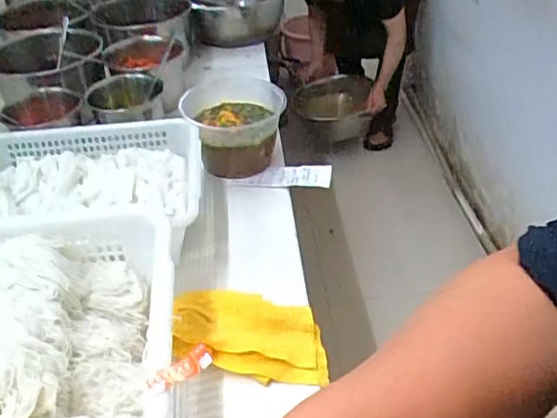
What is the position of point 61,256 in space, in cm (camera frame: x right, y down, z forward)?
(-24.4, 5.3, 63.0)

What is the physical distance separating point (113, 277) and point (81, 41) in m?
0.67

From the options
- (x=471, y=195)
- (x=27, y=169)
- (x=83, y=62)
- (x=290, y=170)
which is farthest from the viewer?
(x=471, y=195)

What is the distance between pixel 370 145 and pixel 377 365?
7.904 ft

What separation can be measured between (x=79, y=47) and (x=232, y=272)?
0.56 meters

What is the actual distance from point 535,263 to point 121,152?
67.2 cm

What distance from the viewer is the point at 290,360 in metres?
0.64

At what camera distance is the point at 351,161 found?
2632 millimetres

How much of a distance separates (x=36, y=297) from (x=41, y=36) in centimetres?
73.8

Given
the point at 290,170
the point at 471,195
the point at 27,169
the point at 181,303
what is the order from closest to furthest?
the point at 181,303 → the point at 27,169 → the point at 290,170 → the point at 471,195

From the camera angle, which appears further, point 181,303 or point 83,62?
point 83,62

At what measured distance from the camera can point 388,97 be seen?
2.38 metres

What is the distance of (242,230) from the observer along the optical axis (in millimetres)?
1006

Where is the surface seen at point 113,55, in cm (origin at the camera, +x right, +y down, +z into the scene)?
(-33.8, -31.4, 115.3)

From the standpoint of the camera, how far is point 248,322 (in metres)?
0.67

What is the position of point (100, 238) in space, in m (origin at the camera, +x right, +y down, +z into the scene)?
(-0.210, 0.035, 0.663)

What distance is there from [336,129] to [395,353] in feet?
7.54

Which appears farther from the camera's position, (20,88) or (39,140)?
(20,88)

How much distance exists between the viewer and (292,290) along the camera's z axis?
108.4 cm

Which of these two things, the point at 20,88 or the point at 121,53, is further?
the point at 121,53

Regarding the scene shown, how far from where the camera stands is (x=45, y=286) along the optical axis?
587mm

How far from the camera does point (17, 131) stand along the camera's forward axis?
869mm

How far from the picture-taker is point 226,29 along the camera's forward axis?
1.29m
